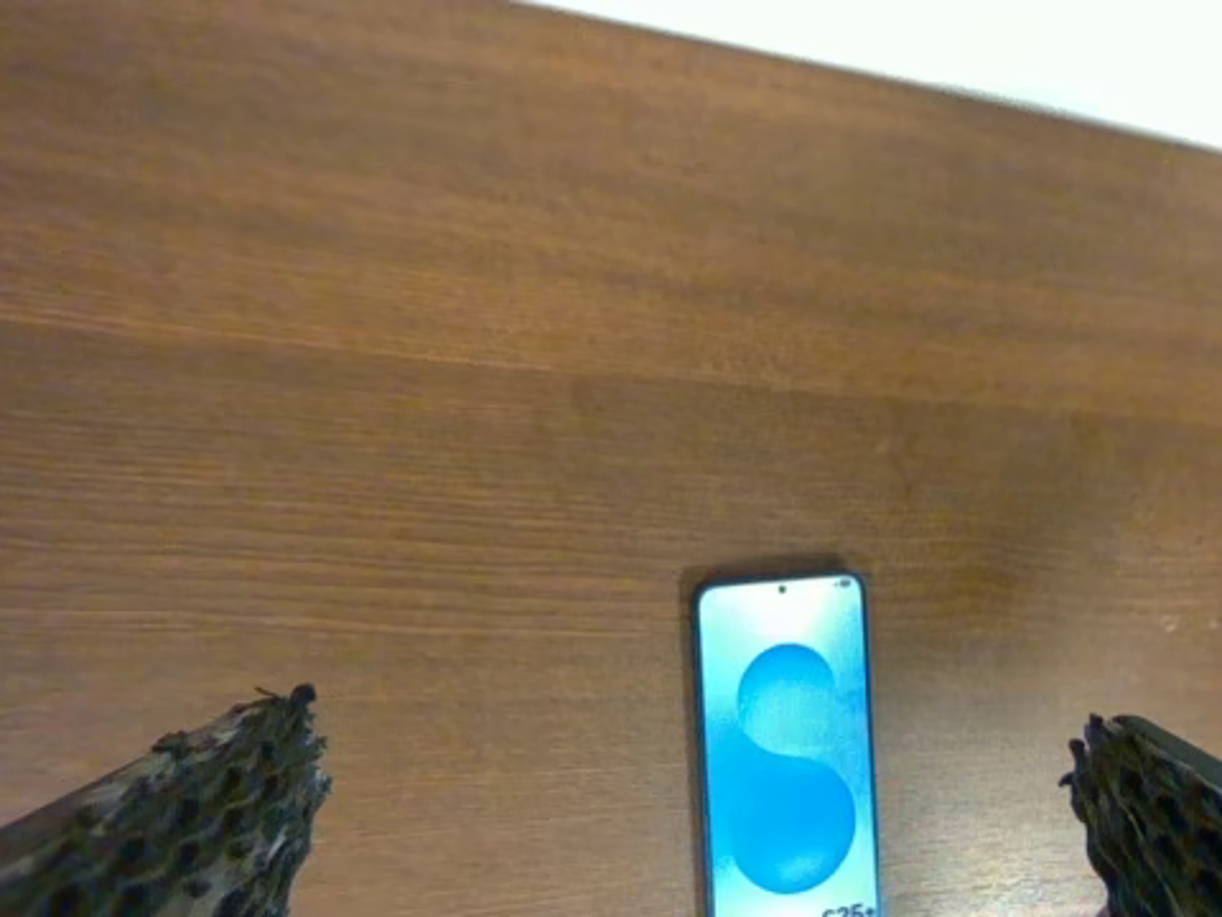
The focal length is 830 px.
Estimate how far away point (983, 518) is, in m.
0.39
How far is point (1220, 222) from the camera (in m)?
0.44
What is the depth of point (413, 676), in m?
0.31
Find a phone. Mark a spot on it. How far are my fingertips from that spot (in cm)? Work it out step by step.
Where the fingertips would meet: pixel (706, 753), depth: about 9.5 cm
Phone: pixel (782, 653), depth: about 34.2 cm
Forward = object depth - fingertip depth = 34.2 - 9.5 = 24.7 cm
Right of the fingertips: about 2.9 cm
Down from the fingertips: about 4.6 cm
Distance = sqrt(forward^2 + right^2 + down^2) = sqrt(24.7^2 + 2.9^2 + 4.6^2) = 25.3 cm
